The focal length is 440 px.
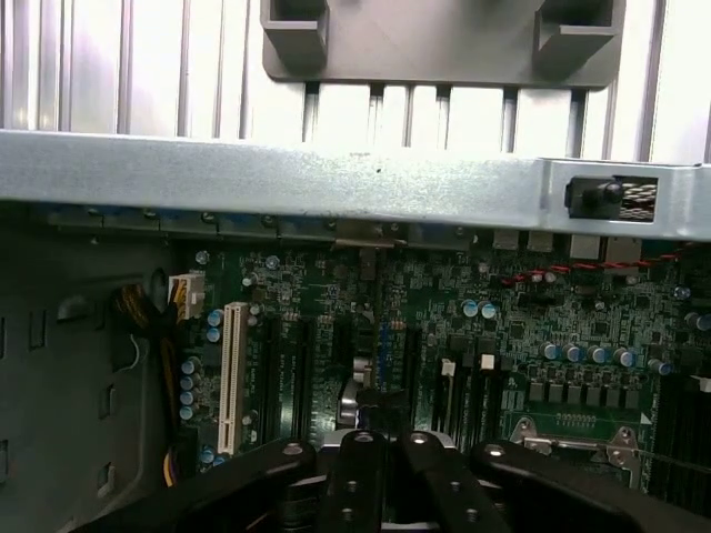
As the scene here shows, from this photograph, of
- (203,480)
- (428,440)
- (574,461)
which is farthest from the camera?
(574,461)

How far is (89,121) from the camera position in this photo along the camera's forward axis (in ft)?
0.909

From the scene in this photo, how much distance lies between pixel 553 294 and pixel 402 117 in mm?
138

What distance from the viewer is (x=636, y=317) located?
0.242 meters

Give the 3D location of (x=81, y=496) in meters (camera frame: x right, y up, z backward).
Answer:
(-0.120, -0.099, -0.190)

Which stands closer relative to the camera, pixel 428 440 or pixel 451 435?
pixel 428 440

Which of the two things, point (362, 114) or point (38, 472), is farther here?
point (362, 114)

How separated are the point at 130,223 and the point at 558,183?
0.429 ft

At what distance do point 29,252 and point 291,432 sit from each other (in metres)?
0.166

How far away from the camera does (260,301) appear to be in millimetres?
256

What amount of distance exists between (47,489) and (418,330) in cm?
18.2

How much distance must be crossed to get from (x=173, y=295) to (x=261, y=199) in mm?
148

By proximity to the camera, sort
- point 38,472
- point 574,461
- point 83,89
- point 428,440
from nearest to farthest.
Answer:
point 428,440
point 38,472
point 574,461
point 83,89

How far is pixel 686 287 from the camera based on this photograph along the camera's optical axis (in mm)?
239

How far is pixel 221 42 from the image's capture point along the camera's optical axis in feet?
0.892

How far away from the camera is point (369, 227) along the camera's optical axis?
0.139 meters

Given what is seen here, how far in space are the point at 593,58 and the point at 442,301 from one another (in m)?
0.169

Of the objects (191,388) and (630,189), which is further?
(191,388)

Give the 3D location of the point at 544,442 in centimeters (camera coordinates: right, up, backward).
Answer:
(10.8, -9.7, -24.5)

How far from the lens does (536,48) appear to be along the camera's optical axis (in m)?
0.252

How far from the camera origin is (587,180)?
9.6 centimetres

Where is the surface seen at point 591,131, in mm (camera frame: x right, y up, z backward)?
(143, 84, -260)

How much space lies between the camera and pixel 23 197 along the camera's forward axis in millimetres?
105
